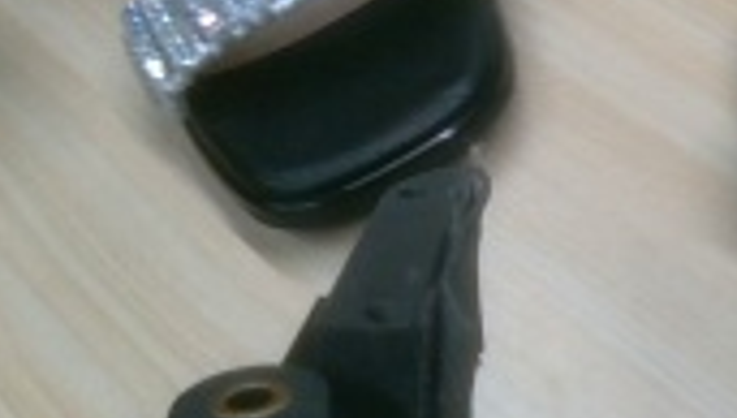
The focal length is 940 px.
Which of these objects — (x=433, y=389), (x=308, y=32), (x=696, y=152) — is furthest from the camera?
(x=308, y=32)

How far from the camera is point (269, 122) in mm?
221

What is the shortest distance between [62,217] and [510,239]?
10.8 cm

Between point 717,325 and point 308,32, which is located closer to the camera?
point 717,325

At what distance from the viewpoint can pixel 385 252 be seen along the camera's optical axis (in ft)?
0.28

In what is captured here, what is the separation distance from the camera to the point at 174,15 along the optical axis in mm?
215

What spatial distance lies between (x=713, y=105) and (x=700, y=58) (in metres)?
0.01

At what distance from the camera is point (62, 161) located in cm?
25.2

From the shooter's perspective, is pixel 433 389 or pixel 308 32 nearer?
pixel 433 389

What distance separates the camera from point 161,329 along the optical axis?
21.6cm

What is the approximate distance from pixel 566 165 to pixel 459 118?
0.03 metres

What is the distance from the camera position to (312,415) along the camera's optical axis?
0.07m

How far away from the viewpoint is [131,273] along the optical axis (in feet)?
0.74

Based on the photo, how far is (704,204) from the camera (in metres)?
0.20

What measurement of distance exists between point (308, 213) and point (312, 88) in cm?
3.0

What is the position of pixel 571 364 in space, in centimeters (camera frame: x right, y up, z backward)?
(4.2, -3.2, -18.9)

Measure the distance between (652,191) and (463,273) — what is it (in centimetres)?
13.0

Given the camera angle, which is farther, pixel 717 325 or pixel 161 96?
pixel 161 96

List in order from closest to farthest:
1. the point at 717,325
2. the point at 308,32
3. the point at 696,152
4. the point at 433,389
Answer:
the point at 433,389 → the point at 717,325 → the point at 696,152 → the point at 308,32

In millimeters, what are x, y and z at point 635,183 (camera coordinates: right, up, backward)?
(61, 6, -208)

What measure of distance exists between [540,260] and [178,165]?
94 millimetres

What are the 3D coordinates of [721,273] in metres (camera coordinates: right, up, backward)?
(0.075, -0.014, -0.191)

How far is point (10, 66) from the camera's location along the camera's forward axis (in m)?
0.28
